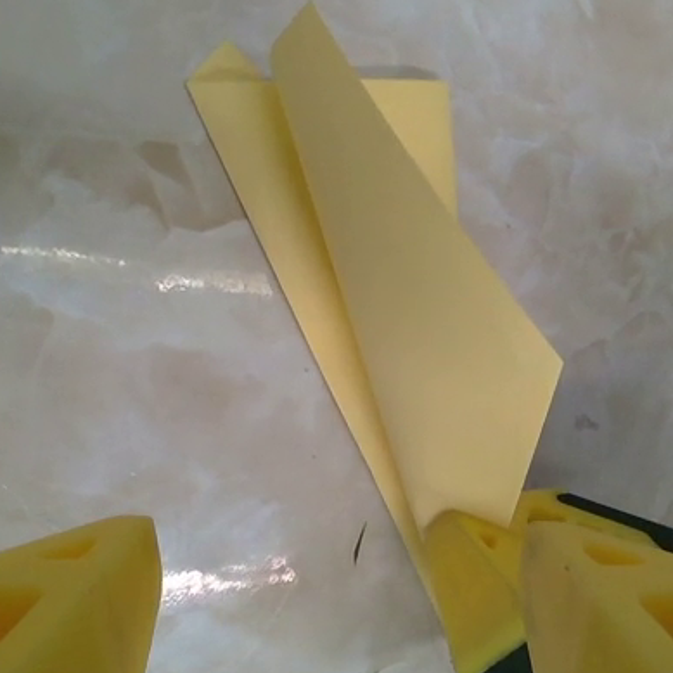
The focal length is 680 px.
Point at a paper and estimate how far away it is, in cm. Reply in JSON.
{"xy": [334, 203], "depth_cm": 16.1}
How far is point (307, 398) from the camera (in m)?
0.189
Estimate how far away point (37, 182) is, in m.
0.148
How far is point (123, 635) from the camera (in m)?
0.080
